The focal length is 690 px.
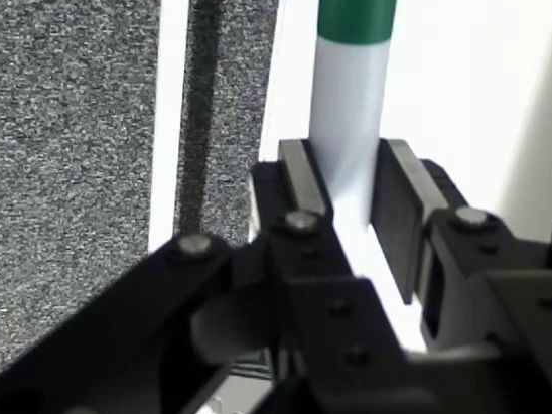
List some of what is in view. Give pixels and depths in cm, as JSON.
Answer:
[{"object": "green-and-white marker", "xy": [360, 23], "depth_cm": 15.4}]

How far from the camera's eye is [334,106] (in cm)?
16.4

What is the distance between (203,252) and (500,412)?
0.189ft

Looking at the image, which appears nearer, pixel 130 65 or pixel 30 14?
pixel 30 14

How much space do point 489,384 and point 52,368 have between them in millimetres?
61

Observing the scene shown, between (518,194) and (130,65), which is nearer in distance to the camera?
(518,194)

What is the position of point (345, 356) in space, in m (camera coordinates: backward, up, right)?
(-0.094, -0.020, 0.009)

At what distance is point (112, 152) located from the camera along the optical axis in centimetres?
100.4

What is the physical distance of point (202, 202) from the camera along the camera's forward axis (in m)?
1.108

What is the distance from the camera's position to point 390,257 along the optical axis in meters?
0.167

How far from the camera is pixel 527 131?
662 millimetres

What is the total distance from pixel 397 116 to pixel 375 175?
0.169 m

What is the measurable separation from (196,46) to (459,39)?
2.278 ft

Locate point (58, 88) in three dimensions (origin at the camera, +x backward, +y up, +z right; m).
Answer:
(-0.928, 0.163, -0.297)

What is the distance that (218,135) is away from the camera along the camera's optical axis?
3.472ft

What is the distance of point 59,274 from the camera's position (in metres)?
1.076

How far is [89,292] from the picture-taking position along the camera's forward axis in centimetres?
111.1

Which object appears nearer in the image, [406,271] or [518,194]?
[406,271]
